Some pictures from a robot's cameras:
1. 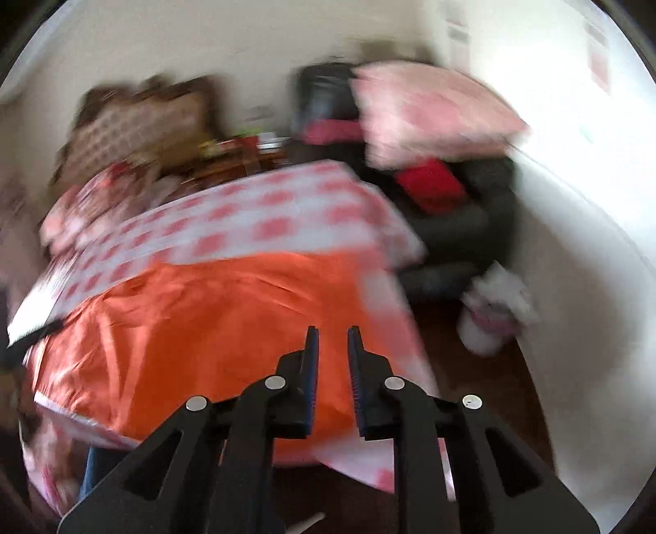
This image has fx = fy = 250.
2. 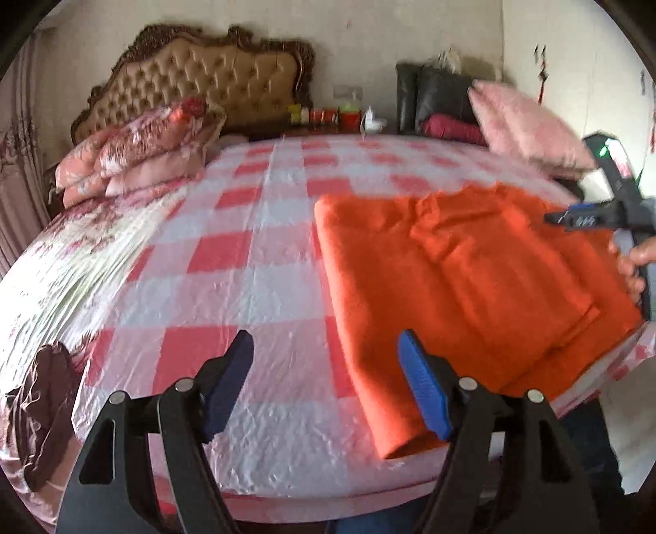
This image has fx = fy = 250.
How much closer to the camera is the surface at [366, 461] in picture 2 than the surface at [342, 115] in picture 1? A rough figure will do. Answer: 91 centimeters
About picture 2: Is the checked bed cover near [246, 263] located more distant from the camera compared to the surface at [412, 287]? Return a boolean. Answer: True
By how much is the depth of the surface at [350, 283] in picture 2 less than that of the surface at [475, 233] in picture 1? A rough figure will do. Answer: 58 centimeters
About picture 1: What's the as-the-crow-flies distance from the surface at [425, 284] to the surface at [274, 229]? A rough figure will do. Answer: 67 centimeters
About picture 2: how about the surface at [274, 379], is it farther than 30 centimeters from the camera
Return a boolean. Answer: False
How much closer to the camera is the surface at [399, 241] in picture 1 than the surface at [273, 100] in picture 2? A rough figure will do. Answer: 50 centimeters
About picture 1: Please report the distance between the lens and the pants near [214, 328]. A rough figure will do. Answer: 24 centimeters
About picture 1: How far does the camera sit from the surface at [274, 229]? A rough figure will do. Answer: 38 centimeters
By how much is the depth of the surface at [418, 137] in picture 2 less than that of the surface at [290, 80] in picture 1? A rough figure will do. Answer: 18 centimeters
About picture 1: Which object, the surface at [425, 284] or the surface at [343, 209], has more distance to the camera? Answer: The surface at [425, 284]
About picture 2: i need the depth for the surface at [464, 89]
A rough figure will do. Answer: 89 centimeters
